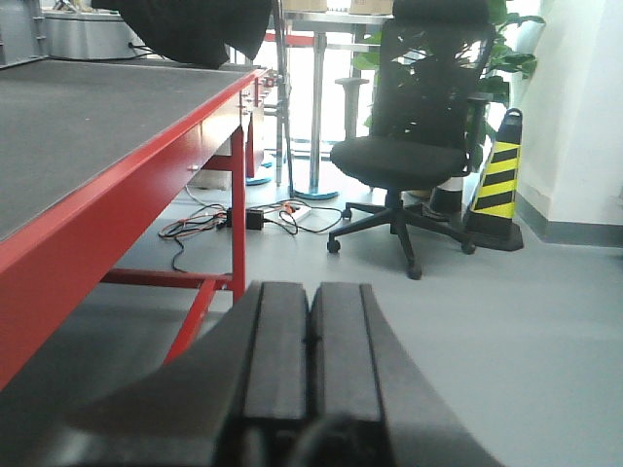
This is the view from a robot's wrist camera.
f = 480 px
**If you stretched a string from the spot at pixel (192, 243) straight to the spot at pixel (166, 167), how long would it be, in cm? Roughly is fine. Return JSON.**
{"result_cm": 144}

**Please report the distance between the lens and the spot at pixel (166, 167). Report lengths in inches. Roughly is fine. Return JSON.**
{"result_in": 29}

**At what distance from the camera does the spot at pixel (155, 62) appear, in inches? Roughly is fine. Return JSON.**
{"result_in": 67}

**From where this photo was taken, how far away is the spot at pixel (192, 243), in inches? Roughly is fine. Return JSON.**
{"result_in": 84}

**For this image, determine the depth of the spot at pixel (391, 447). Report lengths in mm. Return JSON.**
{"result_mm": 66}

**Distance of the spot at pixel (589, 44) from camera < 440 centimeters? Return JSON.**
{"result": true}

